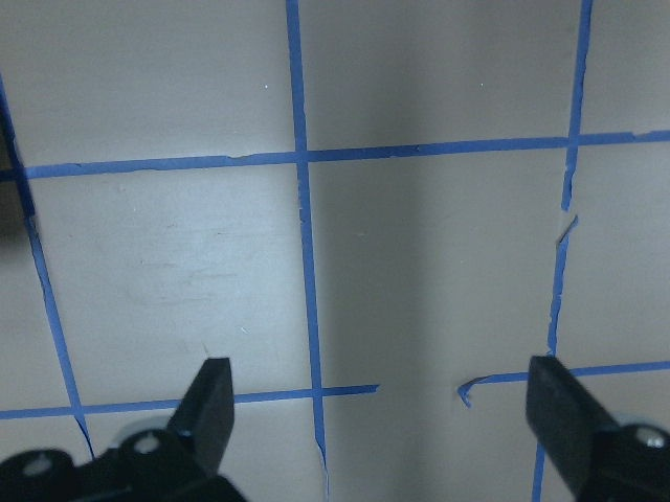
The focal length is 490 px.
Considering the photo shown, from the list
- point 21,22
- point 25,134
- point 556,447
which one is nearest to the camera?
point 556,447

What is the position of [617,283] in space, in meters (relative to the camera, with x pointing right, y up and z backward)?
(0.266, -0.034, -0.475)

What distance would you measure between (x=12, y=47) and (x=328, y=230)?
0.290m

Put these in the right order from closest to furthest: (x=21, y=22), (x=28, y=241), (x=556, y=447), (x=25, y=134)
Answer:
(x=556, y=447) → (x=21, y=22) → (x=25, y=134) → (x=28, y=241)

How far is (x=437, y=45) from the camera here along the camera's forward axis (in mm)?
399

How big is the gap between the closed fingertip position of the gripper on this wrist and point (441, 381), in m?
0.362

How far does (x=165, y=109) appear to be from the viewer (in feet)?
1.317

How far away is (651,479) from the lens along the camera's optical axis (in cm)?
8.6

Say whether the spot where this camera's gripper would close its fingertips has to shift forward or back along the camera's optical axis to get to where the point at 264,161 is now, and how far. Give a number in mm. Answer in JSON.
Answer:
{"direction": "forward", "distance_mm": 260}

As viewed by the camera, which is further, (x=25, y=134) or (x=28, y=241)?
(x=28, y=241)

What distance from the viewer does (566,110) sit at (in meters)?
0.422

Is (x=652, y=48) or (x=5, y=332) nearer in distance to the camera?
(x=652, y=48)

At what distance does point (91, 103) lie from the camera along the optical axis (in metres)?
0.397

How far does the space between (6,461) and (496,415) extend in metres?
0.496

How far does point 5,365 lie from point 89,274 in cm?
12.9

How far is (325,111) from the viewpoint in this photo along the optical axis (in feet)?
1.345

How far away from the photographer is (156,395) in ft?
1.584

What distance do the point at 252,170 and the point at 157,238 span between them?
0.346ft

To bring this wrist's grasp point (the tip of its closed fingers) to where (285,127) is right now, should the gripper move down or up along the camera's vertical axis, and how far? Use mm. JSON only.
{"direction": "up", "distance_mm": 142}

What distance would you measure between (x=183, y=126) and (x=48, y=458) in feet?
1.156

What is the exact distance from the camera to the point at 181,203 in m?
0.426

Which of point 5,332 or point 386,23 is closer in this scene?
point 386,23

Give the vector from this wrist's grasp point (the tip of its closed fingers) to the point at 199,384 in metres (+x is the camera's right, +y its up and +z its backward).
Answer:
(-0.048, 0.004, 0.034)

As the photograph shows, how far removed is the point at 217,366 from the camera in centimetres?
13.5

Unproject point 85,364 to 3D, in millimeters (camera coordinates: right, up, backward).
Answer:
(-247, -110, -467)

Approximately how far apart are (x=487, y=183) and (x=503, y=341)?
6.35 inches

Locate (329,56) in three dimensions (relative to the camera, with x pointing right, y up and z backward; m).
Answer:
(-0.012, 0.156, -0.397)
